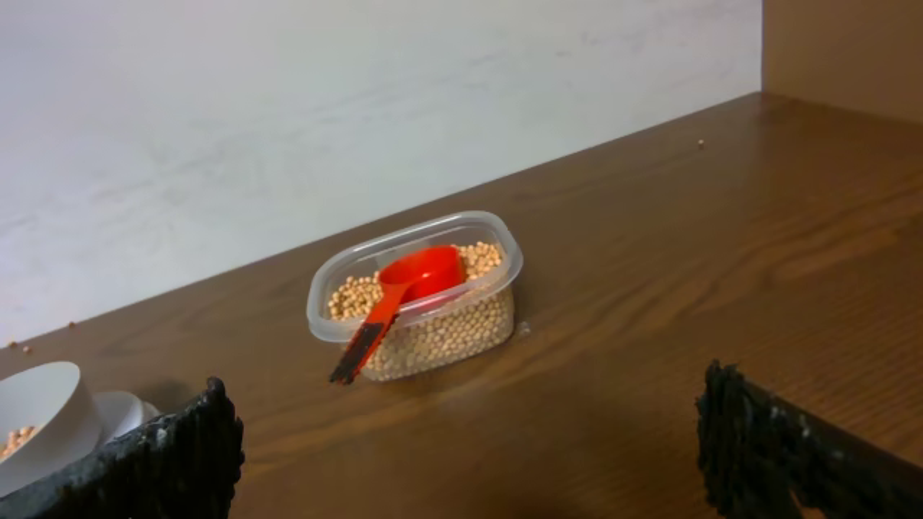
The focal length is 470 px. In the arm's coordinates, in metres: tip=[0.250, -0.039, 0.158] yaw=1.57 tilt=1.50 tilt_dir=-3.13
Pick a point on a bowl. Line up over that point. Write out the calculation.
Bowl: at (68, 417)
Spot straight below the gripper: below the image
Gap right in the image ≈ -0.282 m
Gap up in the image ≈ 0.143 m
Image right, in the arm's axes = (cos(yaw), sin(yaw)) = (cos(1.57), sin(1.57)) = (0.001, 1.000)
Image up, in the arm's axes = (-sin(yaw), cos(yaw)) = (-1.000, 0.001)
Move = gap right · image right + gap up · image up = -0.282 · (0.001, 1.000) + 0.143 · (-1.000, 0.001) = (-0.143, -0.282) m
Goal = tip + move = (0.250, -0.039) + (-0.143, -0.282) = (0.107, -0.321) m
Distance to move = √((-0.143)² + (-0.282)²) = 0.316 m
Lined up before the move (within 0.02 m)? 0.316 ≥ 0.02, so no
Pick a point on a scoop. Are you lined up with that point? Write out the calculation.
Scoop: at (427, 271)
Spot straight below the gripper: below the image
Gap right in the image ≈ -0.046 m
Gap up in the image ≈ 0.225 m
Image right, in the arm's axes = (cos(yaw), sin(yaw)) = (cos(1.57), sin(1.57)) = (0.001, 1.000)
Image up, in the arm's axes = (-sin(yaw), cos(yaw)) = (-1.000, 0.001)
Move = gap right · image right + gap up · image up = -0.046 · (0.001, 1.000) + 0.225 · (-1.000, 0.001) = (-0.225, -0.046) m
Goal = tip + move = (0.250, -0.039) + (-0.225, -0.046) = (0.025, -0.085) m
Distance to move = √((-0.225)² + (-0.046)²) = 0.230 m
Lined up (within 0.02 m)? 0.230 ≥ 0.02, so no
